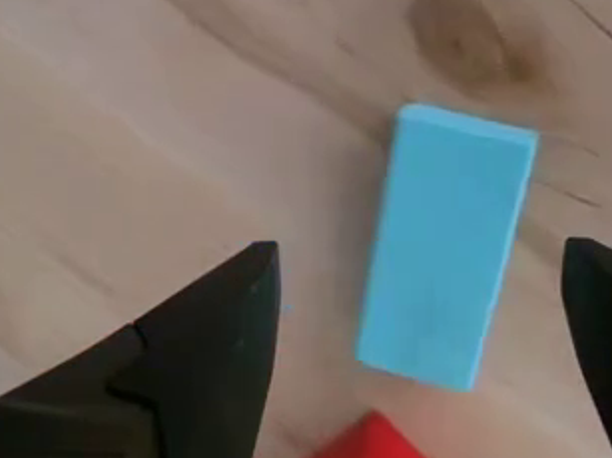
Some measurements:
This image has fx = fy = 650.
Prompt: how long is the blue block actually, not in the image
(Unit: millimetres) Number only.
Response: 62

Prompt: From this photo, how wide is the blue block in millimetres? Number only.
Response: 29

